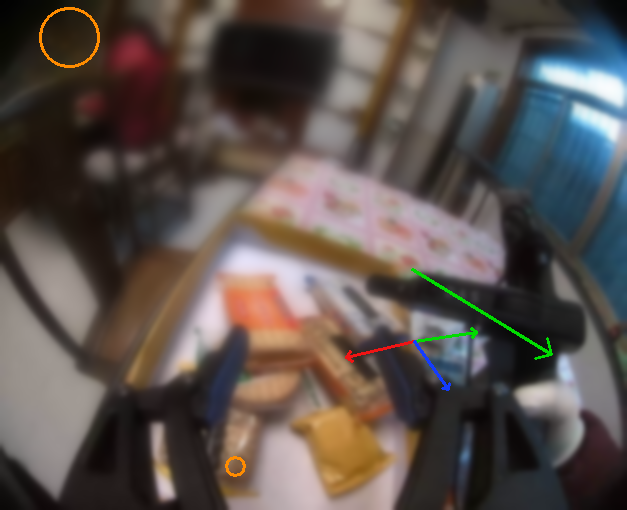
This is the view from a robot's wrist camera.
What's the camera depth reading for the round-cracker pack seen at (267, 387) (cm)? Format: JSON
{"estimate_cm": 15.7}
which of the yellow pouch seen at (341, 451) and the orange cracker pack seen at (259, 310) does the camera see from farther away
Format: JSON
{"estimate": "orange cracker pack"}
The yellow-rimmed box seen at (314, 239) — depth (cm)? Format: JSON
{"estimate_cm": 30.8}
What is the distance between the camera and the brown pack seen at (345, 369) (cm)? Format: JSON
{"estimate_cm": 18.1}
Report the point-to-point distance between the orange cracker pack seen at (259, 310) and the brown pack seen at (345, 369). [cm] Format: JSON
{"estimate_cm": 8.7}
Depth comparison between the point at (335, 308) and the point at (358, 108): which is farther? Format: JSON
{"estimate": "point at (358, 108)"}
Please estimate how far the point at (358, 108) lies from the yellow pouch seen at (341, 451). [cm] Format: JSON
{"estimate_cm": 246.9}
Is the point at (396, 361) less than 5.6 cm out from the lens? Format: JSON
{"estimate": false}
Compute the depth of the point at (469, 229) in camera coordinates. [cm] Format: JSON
{"estimate_cm": 66.1}
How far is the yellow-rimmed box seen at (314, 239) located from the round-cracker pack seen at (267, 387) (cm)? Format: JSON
{"estimate_cm": 19.6}
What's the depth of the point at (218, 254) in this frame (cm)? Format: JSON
{"estimate_cm": 27.1}
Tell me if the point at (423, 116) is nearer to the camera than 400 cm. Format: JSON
{"estimate": true}
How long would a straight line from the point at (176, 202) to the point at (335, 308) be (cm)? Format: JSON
{"estimate_cm": 160.1}
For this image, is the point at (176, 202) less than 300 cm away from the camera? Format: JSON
{"estimate": true}
